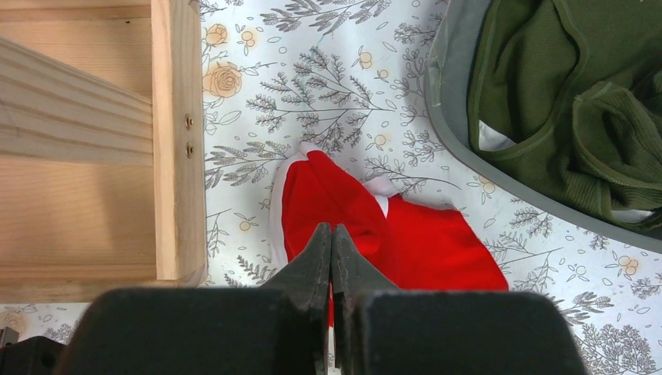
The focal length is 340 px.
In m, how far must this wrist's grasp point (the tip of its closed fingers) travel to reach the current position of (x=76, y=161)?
0.134

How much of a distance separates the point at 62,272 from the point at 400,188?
0.279m

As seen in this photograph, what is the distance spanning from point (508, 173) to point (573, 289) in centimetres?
12.4

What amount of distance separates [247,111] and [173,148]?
0.243 feet

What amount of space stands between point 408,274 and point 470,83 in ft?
0.525

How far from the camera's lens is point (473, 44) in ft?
0.900

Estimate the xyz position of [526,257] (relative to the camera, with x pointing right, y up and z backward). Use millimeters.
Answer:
(163, -55, -285)

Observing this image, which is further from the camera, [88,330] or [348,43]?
[348,43]

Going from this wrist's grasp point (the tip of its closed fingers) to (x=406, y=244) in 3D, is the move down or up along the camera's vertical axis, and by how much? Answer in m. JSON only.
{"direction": "down", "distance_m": 0.023}

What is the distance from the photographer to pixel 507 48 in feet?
0.872

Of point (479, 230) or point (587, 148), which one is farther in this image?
point (479, 230)

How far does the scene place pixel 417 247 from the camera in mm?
256

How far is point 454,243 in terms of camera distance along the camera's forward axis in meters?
0.261

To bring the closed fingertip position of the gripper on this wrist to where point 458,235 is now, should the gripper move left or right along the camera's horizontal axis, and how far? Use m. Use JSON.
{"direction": "right", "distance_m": 0.098}

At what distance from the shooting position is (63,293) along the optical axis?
237 millimetres

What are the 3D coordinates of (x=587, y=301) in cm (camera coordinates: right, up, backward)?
(21.6, -9.4, -28.5)

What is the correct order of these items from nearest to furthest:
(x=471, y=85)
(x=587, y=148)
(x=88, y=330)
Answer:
(x=88, y=330) < (x=587, y=148) < (x=471, y=85)

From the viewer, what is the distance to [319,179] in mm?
246

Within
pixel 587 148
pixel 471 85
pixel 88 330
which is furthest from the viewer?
pixel 471 85

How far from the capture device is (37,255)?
11.26 inches

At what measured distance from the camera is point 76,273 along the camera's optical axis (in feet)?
0.847

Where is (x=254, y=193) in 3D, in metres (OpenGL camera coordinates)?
(-0.068, -0.001, -0.286)

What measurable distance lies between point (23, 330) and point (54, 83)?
262 millimetres

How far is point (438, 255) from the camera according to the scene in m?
0.258

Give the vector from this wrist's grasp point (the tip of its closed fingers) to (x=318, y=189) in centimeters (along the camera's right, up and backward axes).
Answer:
(-1.0, 1.9, -9.2)

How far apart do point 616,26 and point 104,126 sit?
36.9 cm
